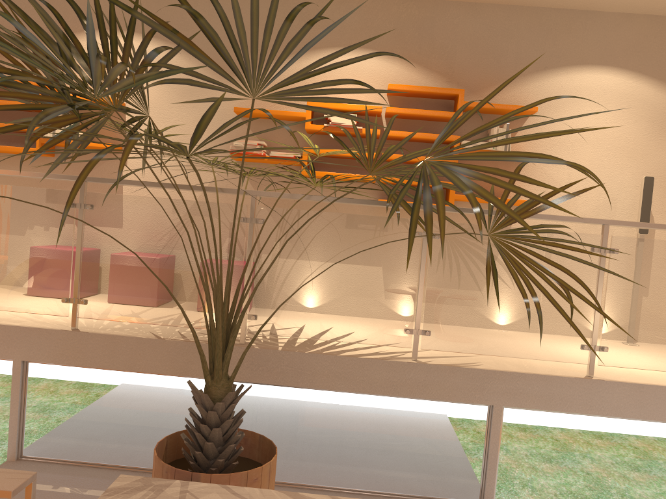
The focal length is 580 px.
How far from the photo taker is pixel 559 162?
1.64 metres

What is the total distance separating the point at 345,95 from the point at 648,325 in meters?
2.76

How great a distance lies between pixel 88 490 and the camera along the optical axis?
311 centimetres

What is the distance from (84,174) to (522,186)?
4.05m

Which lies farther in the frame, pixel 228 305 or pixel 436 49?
pixel 436 49

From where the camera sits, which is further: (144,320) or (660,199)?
(660,199)

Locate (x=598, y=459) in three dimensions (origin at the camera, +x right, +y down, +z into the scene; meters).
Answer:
(1.51, 1.20, 3.29)

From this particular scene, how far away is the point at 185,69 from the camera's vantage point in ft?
5.65

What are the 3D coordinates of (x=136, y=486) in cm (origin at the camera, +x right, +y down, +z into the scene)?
(-77, 93, 227)

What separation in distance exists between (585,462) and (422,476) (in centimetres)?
93

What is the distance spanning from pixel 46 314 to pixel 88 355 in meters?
0.35

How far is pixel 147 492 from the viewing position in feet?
7.32

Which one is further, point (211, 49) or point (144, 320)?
point (211, 49)

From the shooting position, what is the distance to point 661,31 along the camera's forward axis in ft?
14.9

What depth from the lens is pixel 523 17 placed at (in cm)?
459

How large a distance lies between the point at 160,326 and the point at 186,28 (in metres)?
2.51

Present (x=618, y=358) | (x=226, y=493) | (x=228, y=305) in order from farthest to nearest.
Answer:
(x=618, y=358)
(x=228, y=305)
(x=226, y=493)

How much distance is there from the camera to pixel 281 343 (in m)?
3.48

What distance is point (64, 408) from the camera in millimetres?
3398

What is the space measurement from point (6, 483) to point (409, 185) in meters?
1.89

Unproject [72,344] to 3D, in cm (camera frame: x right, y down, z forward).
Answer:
(-151, 55, 334)

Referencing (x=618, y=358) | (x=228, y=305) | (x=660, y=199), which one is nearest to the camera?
(x=228, y=305)

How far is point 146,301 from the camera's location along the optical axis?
11.0 feet
